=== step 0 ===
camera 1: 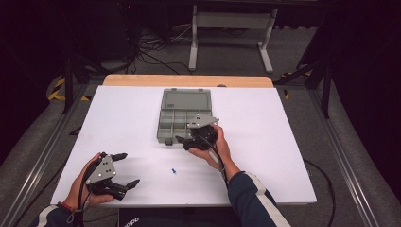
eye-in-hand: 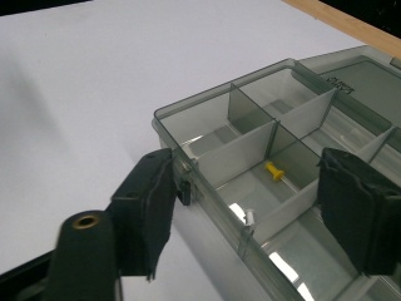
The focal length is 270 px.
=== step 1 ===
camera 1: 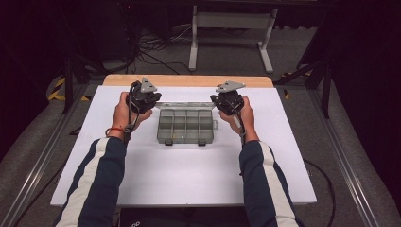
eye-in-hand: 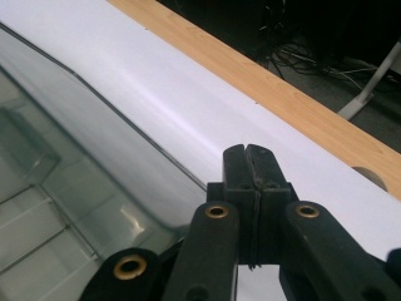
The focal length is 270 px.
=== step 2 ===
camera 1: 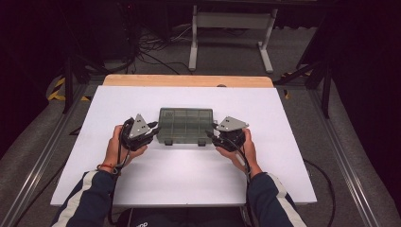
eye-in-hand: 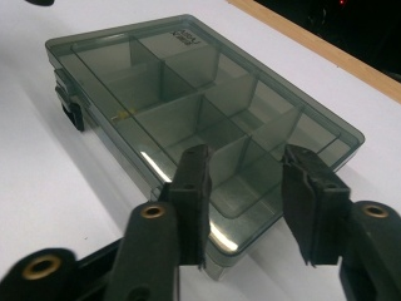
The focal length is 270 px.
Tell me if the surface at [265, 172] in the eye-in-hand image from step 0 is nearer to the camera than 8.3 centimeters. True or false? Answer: False.
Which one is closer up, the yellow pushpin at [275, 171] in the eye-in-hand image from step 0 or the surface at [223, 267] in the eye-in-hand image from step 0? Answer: The surface at [223, 267] in the eye-in-hand image from step 0.
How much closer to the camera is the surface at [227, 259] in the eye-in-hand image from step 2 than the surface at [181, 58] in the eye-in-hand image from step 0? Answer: 18.1 centimeters.
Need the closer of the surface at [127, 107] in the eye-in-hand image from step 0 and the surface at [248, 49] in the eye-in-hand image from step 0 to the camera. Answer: The surface at [127, 107] in the eye-in-hand image from step 0.
